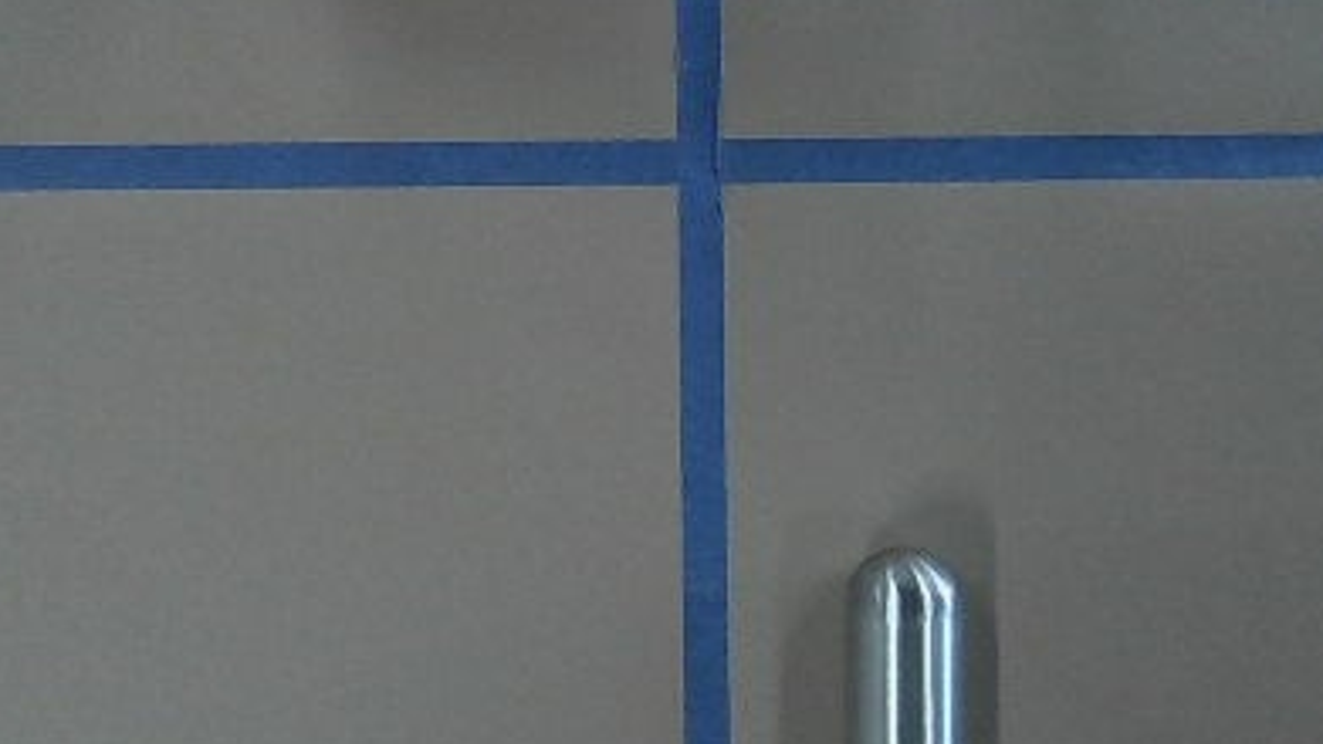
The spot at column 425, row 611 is 0 inches above the table.
